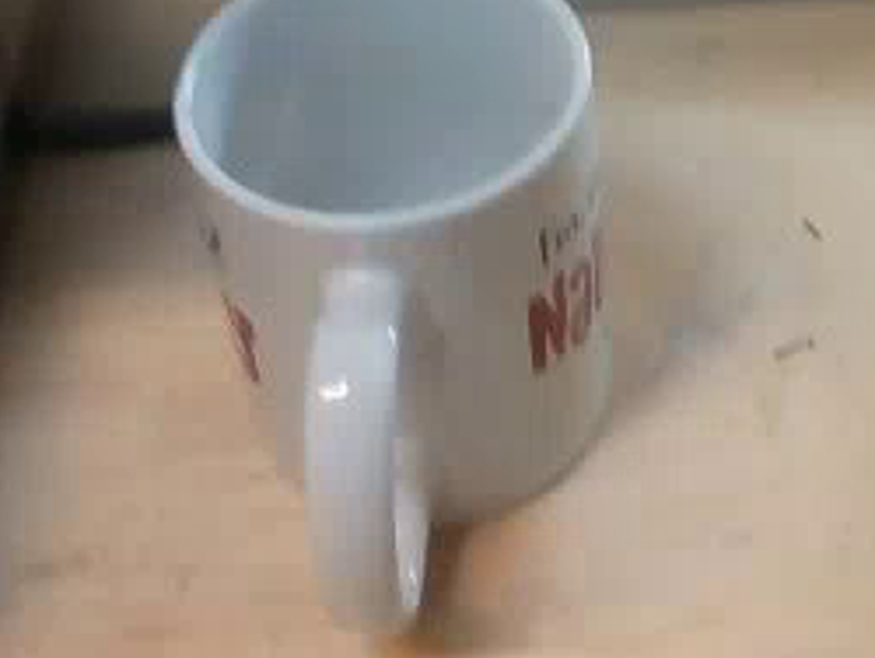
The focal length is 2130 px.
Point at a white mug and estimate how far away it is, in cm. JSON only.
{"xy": [386, 103], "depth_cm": 45.5}
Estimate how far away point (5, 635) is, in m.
0.43
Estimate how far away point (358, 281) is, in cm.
38.1
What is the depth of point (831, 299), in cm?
47.1
